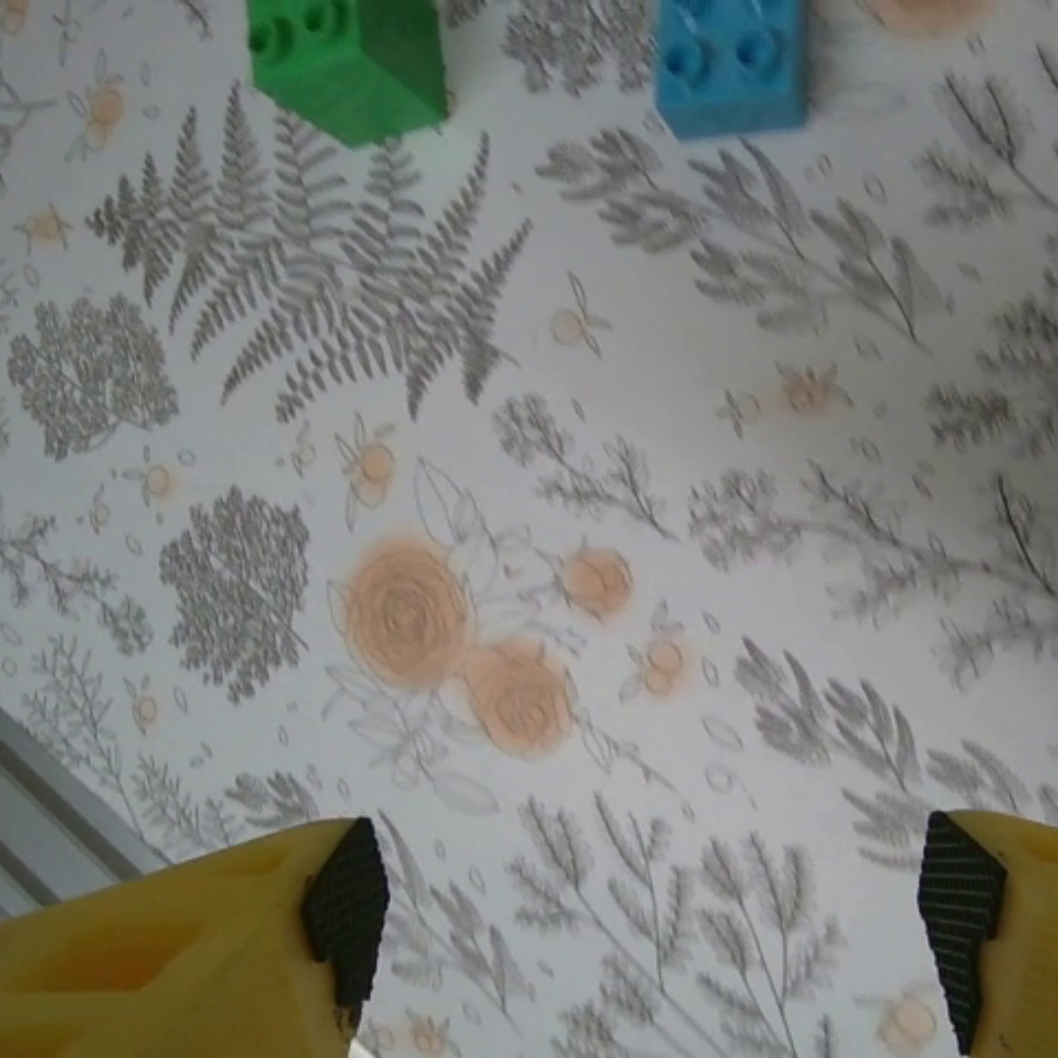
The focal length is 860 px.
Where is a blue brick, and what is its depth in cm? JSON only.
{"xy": [732, 56], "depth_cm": 18.4}
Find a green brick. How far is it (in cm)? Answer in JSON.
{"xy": [349, 56], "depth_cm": 19.7}
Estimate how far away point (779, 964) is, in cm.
20.6
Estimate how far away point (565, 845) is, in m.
0.224
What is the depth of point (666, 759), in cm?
21.4
